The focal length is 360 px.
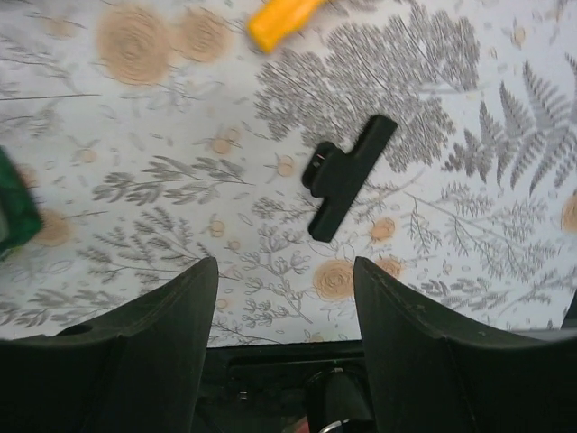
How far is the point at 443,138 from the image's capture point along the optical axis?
25.8cm

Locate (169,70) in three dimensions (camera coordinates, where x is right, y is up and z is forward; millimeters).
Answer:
(-75, 94, 222)

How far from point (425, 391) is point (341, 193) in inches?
7.43

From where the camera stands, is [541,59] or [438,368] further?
[541,59]

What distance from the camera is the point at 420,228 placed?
11.21 inches

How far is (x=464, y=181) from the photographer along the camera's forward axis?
0.273m

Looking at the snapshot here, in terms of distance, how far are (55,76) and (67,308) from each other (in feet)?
0.569

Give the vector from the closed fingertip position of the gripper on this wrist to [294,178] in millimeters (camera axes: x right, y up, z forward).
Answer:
(5, 50, 109)

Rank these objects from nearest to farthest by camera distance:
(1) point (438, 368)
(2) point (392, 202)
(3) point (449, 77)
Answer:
(1) point (438, 368) → (3) point (449, 77) → (2) point (392, 202)

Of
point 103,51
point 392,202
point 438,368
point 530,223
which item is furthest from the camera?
point 530,223

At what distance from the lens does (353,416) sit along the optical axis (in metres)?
0.274

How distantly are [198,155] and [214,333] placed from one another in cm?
15.3

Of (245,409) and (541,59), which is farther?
(245,409)

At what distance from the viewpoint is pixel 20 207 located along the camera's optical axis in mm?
237

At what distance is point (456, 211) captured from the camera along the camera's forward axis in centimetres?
28.2

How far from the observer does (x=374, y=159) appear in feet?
0.822

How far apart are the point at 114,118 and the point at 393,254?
0.229 metres

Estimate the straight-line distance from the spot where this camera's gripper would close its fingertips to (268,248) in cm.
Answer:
12.9

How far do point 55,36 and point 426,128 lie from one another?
247mm

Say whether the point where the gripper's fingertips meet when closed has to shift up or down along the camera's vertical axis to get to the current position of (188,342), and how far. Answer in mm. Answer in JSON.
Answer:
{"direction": "down", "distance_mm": 19}

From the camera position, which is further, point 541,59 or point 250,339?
point 250,339

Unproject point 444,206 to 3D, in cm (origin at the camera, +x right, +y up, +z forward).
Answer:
(12.3, 1.1, 27.9)

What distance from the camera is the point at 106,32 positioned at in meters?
0.211

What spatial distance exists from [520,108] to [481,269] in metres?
0.134

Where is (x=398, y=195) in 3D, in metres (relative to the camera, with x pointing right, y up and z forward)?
(0.084, 0.019, 0.271)

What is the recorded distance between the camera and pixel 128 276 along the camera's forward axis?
27.4 centimetres

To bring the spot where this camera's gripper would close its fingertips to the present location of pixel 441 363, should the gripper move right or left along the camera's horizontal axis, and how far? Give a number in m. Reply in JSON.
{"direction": "right", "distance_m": 0.030}
